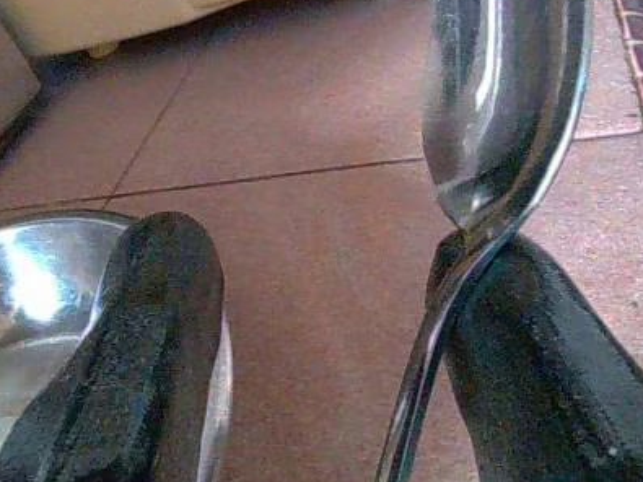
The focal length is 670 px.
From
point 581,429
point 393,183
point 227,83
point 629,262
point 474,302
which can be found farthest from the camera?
point 227,83

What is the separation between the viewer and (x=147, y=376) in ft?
0.216

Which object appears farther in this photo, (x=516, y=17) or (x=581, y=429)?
(x=516, y=17)

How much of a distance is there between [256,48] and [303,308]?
16.5 cm

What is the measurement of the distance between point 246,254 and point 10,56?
0.573 feet

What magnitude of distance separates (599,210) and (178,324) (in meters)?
0.132

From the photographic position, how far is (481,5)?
0.093m

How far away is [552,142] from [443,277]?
0.023 metres

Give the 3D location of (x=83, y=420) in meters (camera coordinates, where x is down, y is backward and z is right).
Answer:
(0.017, -0.062, -0.023)

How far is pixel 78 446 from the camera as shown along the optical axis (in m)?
0.060

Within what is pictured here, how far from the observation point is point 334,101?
0.814ft

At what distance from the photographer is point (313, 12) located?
30.8 centimetres

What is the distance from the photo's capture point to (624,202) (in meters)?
0.172

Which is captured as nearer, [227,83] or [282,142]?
[282,142]

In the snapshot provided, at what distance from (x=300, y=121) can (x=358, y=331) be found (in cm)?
10.6

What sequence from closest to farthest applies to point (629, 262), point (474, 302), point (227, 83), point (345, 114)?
point (474, 302), point (629, 262), point (345, 114), point (227, 83)

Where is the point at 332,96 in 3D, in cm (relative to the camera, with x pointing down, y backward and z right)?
(-5.5, -25.1, 0.4)

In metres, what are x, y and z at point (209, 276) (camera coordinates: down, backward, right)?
(0.005, -0.094, -0.016)

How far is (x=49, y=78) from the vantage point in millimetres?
355

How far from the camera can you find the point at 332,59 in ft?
0.891

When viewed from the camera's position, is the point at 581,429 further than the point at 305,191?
No

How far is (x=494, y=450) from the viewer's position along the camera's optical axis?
0.248ft
